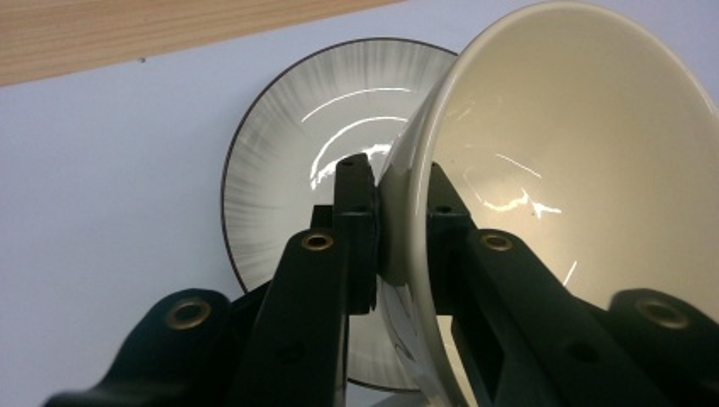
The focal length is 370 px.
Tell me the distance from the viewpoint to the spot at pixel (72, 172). ~187 millimeters
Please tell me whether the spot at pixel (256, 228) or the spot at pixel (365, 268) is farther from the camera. the spot at pixel (256, 228)
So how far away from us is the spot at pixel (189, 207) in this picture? ~193 millimeters
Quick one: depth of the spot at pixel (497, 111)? ~133 millimeters
